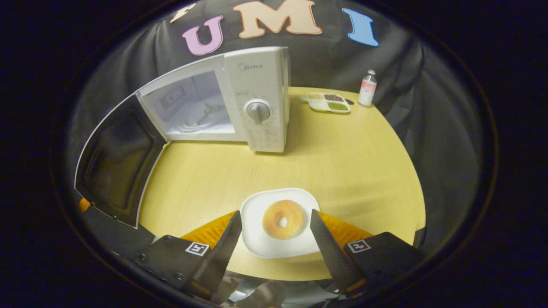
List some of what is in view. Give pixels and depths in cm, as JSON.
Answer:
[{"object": "bottle", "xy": [367, 88], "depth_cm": 36.8}, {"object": "microwave", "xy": [257, 98], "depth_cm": 19.9}, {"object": "desk", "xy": [342, 162], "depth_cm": 28.0}, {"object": "divided dish", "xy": [329, 102], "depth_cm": 43.6}, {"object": "doughnut", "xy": [284, 219], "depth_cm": 20.2}]

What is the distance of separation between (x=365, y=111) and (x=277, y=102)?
42.4 cm

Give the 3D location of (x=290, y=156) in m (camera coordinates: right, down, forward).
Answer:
(0.037, -0.003, 0.309)

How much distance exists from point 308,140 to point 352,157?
0.122 metres

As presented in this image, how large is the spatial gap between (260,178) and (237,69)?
234 mm

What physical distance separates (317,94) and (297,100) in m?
0.100

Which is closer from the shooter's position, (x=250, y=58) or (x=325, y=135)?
(x=250, y=58)

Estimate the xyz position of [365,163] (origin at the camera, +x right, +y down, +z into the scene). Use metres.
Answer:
(0.216, 0.016, 0.270)

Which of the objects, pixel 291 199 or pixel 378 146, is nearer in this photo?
pixel 291 199

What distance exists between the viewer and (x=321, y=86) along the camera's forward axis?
1.813 feet

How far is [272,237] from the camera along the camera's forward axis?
179 mm

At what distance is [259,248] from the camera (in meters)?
0.177

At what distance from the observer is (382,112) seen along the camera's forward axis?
56.1 cm

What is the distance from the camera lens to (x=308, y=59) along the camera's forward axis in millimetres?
439

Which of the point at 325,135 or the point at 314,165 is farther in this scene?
the point at 325,135

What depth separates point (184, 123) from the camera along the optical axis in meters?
0.369

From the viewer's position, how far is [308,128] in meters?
0.366

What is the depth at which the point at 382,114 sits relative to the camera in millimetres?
571
